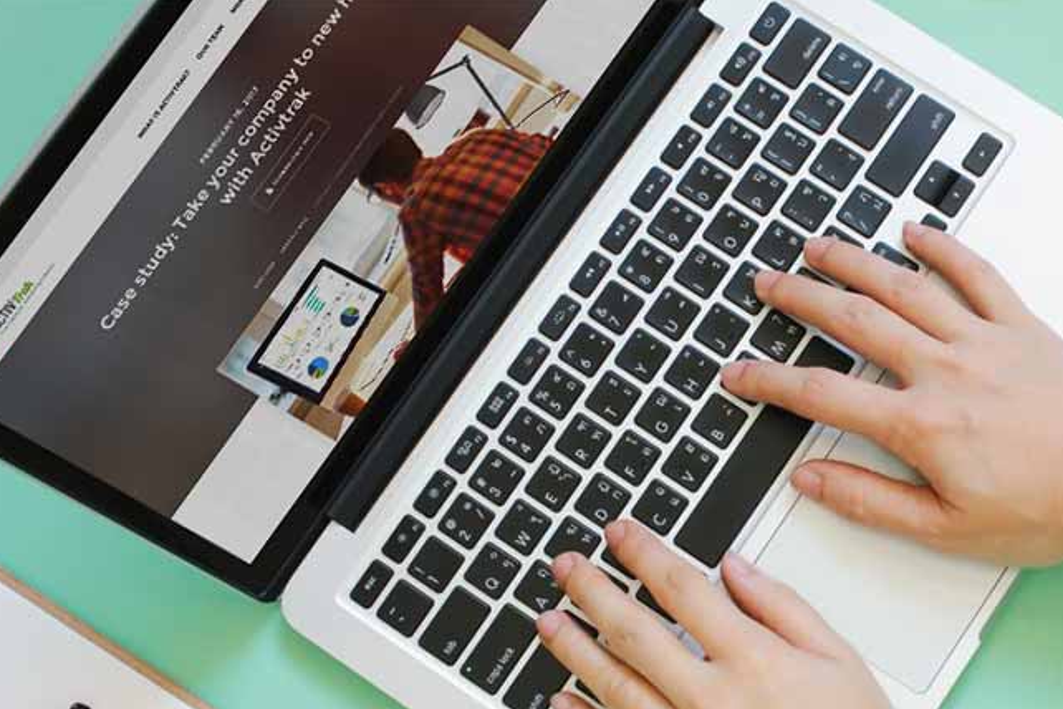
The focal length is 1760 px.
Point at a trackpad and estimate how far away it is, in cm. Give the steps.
Position in the image: (881, 582)
Edge pixels: (795, 509), (954, 645)
Apparent span = sqrt((954 - 795)**2 + (645 - 509)**2) = 209 px
True span ~ 7.5 cm
Depth = focal length * true span / apparent span = 1760 * 7.5 / 209 = 63.2 cm
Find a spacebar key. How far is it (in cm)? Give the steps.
Position in the image: (752, 469)
Edge pixels: (694, 557), (835, 348)
Apparent span = sqrt((835 - 694)**2 + (557 - 348)**2) = 252 px
True span ~ 9.0 cm
Depth = focal length * true span / apparent span = 1760 * 9.0 / 252 = 62.9 cm
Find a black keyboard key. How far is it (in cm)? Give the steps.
Position in the image: (909, 144)
Edge pixels: (880, 188), (939, 103)
Apparent span = sqrt((939 - 880)**2 + (188 - 103)**2) = 103 px
True span ~ 3.8 cm
Depth = focal length * true span / apparent span = 1760 * 3.8 / 103 = 64.9 cm
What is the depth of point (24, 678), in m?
0.67
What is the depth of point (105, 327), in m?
0.60
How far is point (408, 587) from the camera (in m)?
0.64
